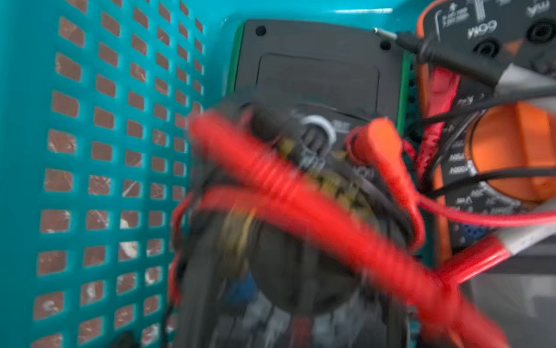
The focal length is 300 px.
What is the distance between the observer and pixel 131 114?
0.364 feet

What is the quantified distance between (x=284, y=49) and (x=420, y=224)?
0.096 metres

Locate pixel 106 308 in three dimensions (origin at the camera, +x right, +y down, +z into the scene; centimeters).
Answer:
(-5.7, 4.1, 9.8)

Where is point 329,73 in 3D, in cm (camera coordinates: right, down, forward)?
(2.4, -4.4, 14.0)

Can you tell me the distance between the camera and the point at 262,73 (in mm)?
142

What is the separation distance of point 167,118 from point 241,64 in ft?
0.138

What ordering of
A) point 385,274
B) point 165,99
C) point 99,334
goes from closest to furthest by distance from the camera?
point 385,274, point 99,334, point 165,99

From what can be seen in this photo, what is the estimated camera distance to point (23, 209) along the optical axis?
2.96 inches

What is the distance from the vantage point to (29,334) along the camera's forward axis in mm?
76

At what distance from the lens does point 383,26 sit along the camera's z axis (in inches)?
6.78

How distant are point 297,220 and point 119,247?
0.071m

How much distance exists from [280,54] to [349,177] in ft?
0.263

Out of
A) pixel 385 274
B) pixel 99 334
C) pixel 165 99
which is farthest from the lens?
pixel 165 99

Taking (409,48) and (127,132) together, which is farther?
(409,48)

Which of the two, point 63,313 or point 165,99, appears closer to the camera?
point 63,313

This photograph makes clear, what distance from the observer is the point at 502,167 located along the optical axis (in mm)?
118

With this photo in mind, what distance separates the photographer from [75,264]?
0.089 m

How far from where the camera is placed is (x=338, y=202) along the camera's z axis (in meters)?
0.084

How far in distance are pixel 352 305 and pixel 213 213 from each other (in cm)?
4.4

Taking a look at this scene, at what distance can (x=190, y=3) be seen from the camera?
150 mm

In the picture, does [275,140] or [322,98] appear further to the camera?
[322,98]

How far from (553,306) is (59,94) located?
0.179 m

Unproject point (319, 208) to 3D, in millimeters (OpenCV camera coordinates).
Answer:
(10, 8, 76)
